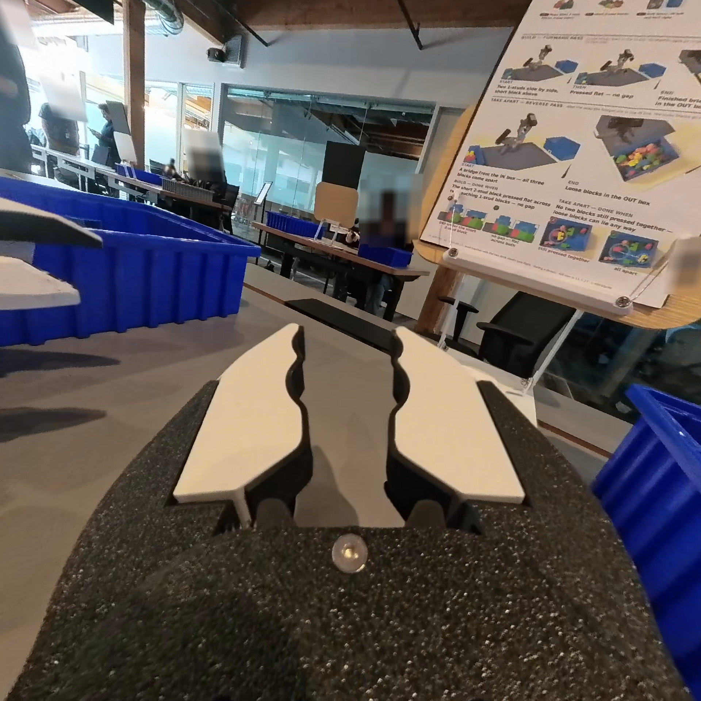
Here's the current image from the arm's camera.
[request] Depth-wise, how much farther is the spot at [347, 87] than the spot at [127, 307]?
[reply] 3.474 m.
[request] Work out how far the spot at [399, 90] is from the camera's viewpoint.
[reply] 3.498 m.
[request] does the spot at [147, 609] sit further than 0.02 m away from the lens
(yes/no)
[reply] Yes.
